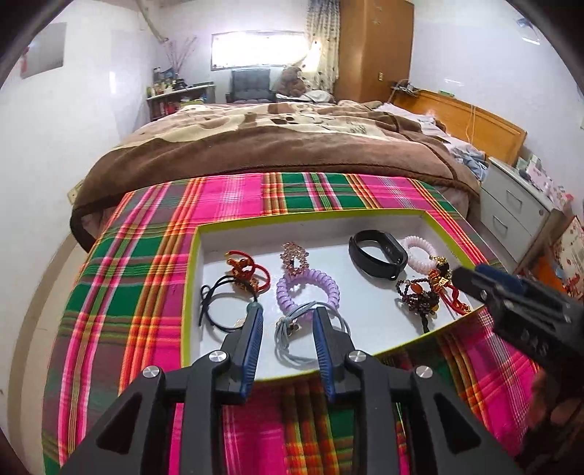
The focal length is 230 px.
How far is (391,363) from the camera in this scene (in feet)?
0.490

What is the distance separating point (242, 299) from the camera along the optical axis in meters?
0.187

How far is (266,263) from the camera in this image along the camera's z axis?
0.218 m

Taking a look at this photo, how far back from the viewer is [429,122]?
47.53 inches

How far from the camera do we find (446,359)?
0.146 metres

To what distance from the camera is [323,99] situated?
2.087 m

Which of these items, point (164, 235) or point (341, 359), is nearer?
point (341, 359)

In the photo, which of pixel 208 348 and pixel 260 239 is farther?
pixel 260 239

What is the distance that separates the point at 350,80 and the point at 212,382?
2.621 meters

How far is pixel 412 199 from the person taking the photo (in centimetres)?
34.1

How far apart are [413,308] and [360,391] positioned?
0.146 m

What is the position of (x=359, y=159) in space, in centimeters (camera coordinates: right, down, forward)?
(23.0, -31.4, 66.6)

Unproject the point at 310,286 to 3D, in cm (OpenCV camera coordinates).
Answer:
(1.9, 2.8, 20.0)

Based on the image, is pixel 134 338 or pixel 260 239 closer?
pixel 134 338

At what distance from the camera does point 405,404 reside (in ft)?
0.199

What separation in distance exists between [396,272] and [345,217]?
0.269 ft

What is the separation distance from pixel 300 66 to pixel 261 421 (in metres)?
3.020
